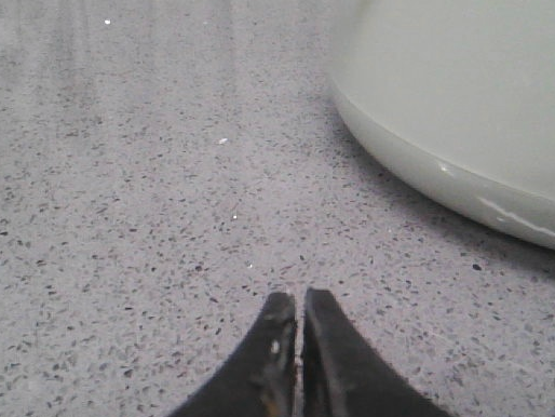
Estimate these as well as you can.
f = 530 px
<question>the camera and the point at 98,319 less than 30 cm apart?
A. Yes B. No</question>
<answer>A. Yes</answer>
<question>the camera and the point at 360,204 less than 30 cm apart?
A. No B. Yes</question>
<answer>B. Yes</answer>
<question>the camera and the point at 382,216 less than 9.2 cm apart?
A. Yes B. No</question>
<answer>B. No</answer>
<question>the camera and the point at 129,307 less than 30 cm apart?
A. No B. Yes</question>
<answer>B. Yes</answer>
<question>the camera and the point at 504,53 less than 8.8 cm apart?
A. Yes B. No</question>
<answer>B. No</answer>
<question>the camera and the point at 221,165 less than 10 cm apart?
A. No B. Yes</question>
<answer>A. No</answer>
